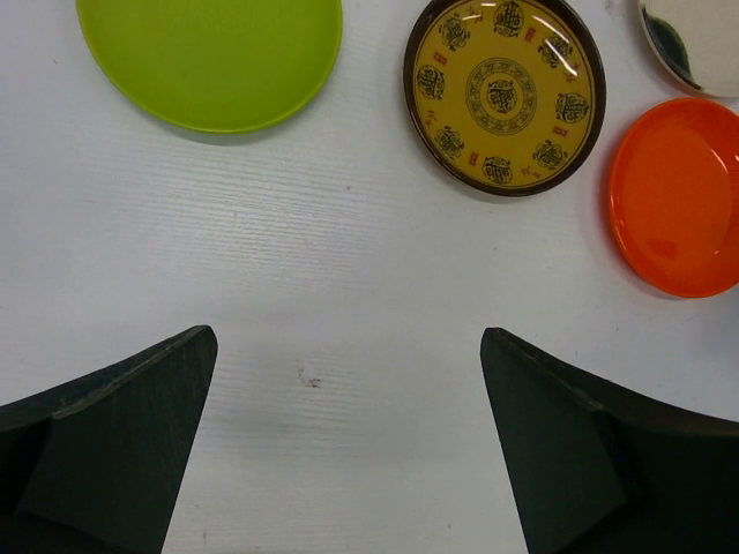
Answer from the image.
From the lime-green round plate seen at x=214, y=66, the spot where the orange plate seen at x=673, y=195 is lies, in the camera's frame, 33.3 cm to the right, 6.6 cm down and 6.9 cm forward.
In image coordinates, the brown-rimmed yellow plate seen at x=504, y=77 lies on the following side of the gripper: right.
In image terms, the vertical direction the orange plate seen at x=673, y=195 must move to reach the brown-rimmed yellow plate seen at x=504, y=77 is up.
